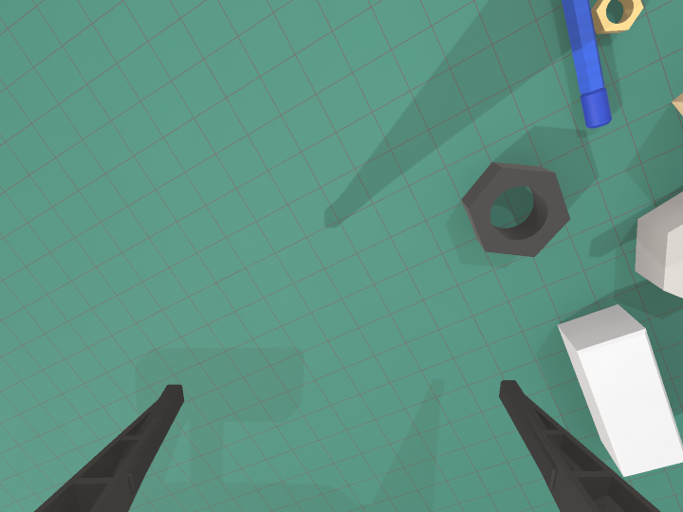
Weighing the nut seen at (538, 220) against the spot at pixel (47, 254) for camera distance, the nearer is the nut seen at (538, 220).
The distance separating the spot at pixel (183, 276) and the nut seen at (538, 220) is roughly 15.5 centimetres.
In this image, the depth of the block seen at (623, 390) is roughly 17.2 centimetres.
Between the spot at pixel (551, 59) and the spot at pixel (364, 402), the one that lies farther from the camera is the spot at pixel (364, 402).
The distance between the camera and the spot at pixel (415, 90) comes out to 16.7 centimetres.
